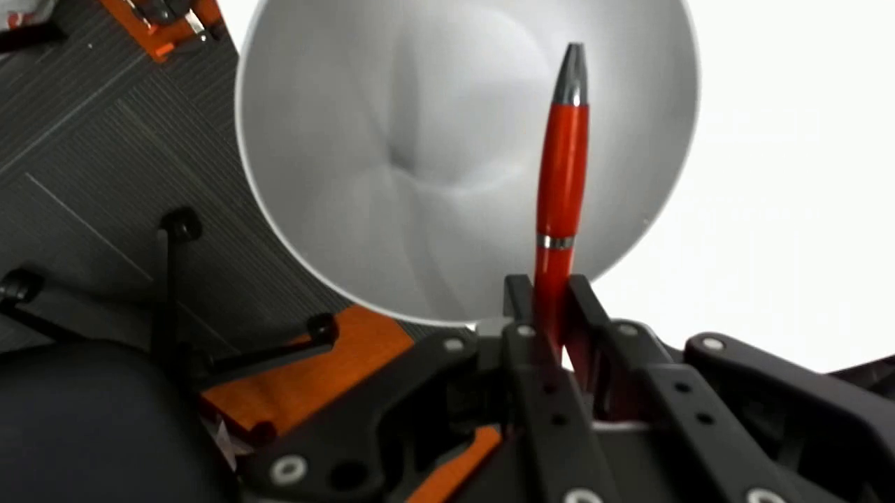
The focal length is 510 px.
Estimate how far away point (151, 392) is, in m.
0.732
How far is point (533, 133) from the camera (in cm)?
25.5
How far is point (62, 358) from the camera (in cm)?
71.0
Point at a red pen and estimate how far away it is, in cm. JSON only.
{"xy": [563, 158], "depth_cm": 13.9}
